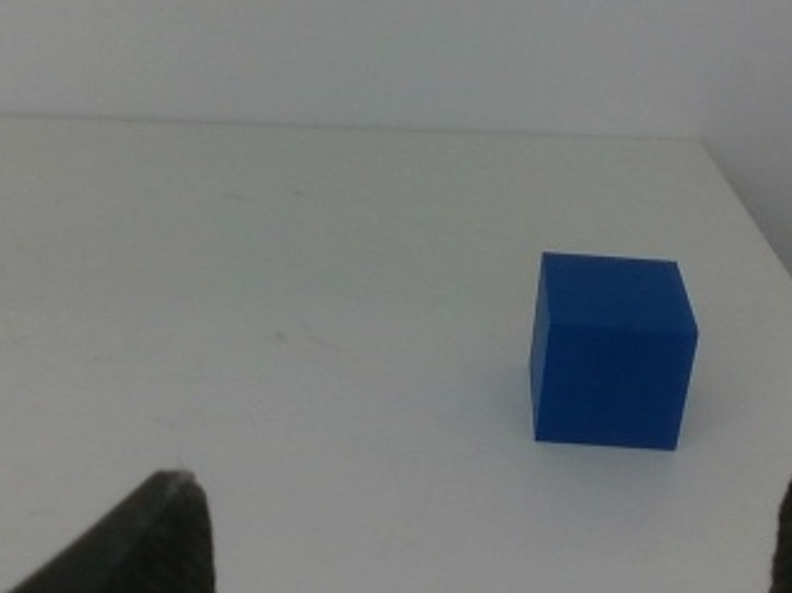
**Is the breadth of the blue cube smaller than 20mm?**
No.

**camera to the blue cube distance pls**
370mm.

